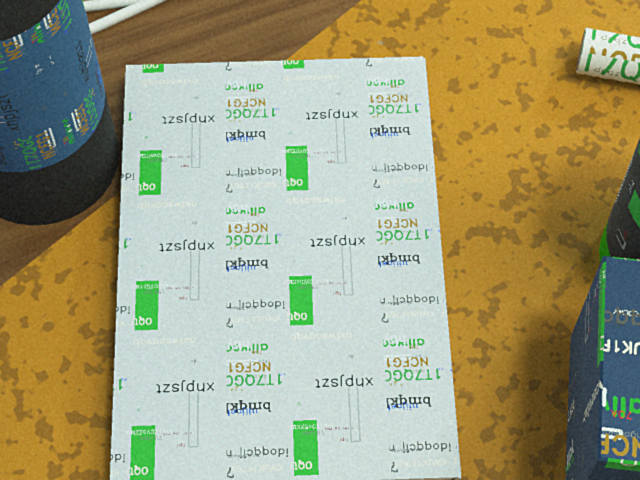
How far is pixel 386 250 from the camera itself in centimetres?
50.0

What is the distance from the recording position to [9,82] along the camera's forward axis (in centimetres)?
43.7

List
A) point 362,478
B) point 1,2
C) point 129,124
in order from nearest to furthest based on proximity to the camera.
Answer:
point 1,2 < point 362,478 < point 129,124

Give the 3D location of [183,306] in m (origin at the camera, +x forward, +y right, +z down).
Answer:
(0.489, -0.049, 0.024)

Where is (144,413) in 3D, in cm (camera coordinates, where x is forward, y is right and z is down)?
(47.0, -6.1, 6.0)

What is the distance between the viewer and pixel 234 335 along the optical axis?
1.588ft

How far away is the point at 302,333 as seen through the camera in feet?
1.589

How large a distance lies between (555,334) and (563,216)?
0.050 meters

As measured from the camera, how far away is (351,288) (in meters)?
0.493

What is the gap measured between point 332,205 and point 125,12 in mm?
128

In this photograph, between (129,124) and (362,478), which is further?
(129,124)

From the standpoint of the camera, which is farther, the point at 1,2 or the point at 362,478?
the point at 362,478

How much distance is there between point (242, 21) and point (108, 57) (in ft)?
0.188

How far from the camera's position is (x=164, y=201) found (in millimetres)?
510

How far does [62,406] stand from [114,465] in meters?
0.036

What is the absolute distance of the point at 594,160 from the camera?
20.95 inches

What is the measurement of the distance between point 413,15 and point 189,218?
0.444 ft

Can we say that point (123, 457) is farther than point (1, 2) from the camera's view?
Yes

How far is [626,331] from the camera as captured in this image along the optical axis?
426 millimetres

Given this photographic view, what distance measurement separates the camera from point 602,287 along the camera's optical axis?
1.422 ft

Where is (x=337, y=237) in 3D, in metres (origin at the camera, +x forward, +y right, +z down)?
(0.502, 0.006, -0.001)

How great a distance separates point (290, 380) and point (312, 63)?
0.135 metres

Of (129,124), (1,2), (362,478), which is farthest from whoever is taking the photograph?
(129,124)
